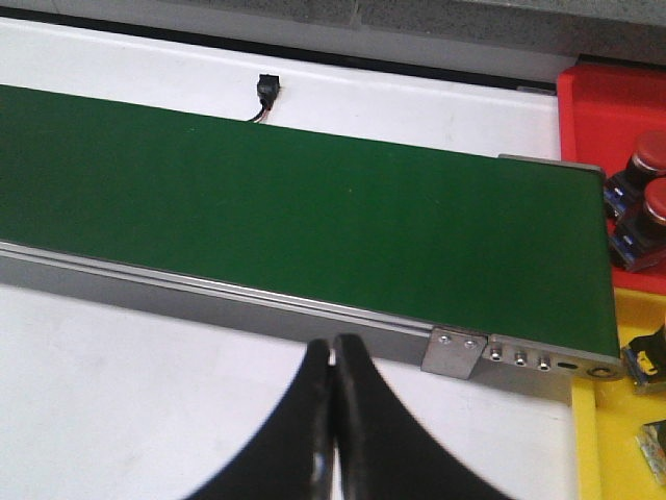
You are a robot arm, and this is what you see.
What is the depth value of the spot at pixel <475, 272> (centimeters)? Roughly is fine.
34 centimeters.
How far away from the viewer does the spot at pixel <236, 438> sit (centimeters)? Roughly is fine.
35 centimeters.
What distance is the spot at pixel <386, 110> from the camera at (centimeters)? Roughly is fine.
52 centimeters.
Is the separation between the spot at pixel <436, 332> and the camera under 18 centimeters? Return a boolean.
False
How far back from the lens is the spot at pixel <520, 264> (centimeters)? Roughly is fine.
34 centimeters.
